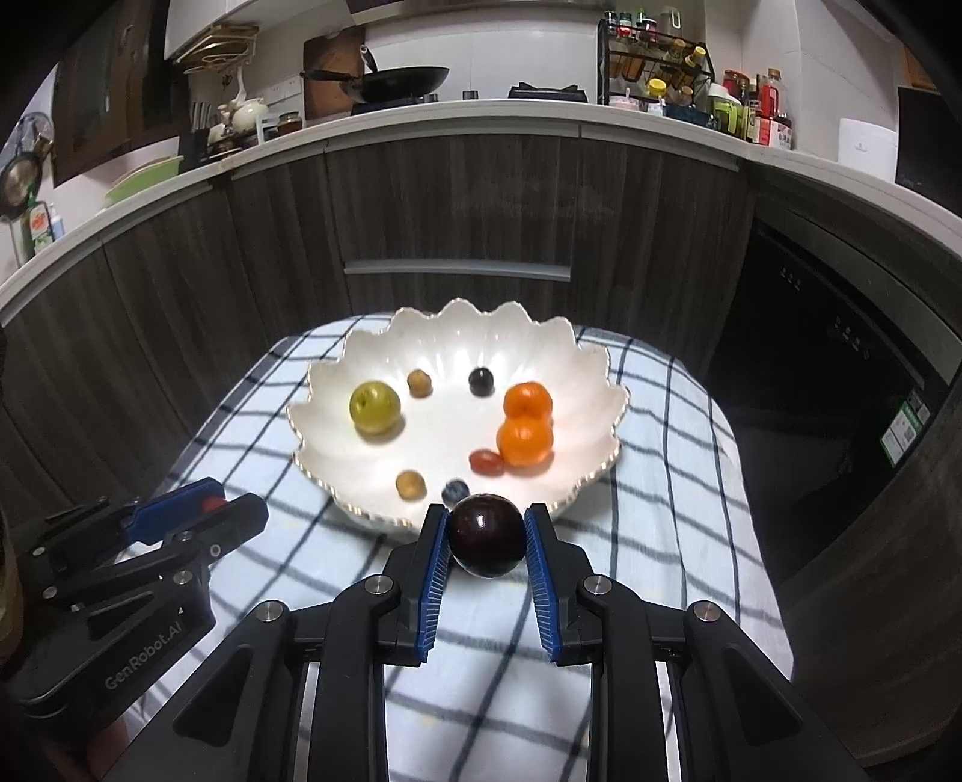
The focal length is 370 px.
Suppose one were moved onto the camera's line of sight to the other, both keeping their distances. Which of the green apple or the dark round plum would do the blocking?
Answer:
the dark round plum
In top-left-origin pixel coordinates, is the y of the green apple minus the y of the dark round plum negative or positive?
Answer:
negative
